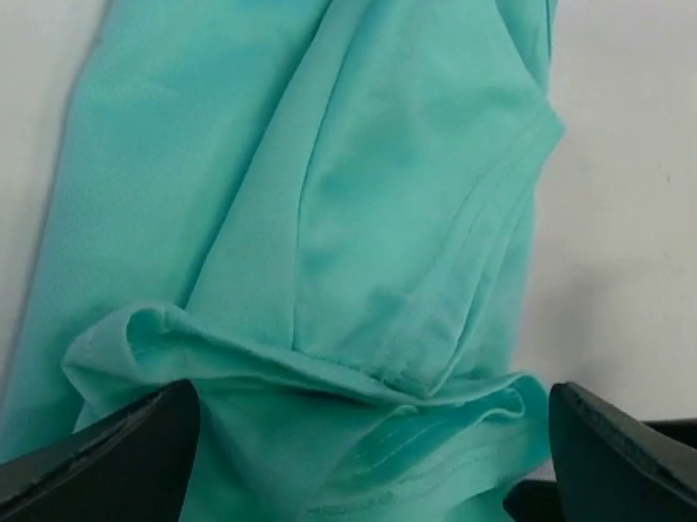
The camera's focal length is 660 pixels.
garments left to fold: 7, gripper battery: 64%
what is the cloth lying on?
The cloth is lying on a white surface.
Distance, point [77, 169] to the shirt at [367, 210]? In inches, please. Roughly is fine. Format: JSON
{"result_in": 3}
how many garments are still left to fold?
There are 7 garments left to fold.
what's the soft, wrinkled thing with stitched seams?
a piece of teal fabric, likely a garment
does point [574, 401] sit further than 2 in away from the lens
Format: JSON
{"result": true}
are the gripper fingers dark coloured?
yes, they're black
I'd like the distance from the camera to the shirt at [367, 210]. In inches, please. Roughly is fine. Format: JSON
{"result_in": 8}
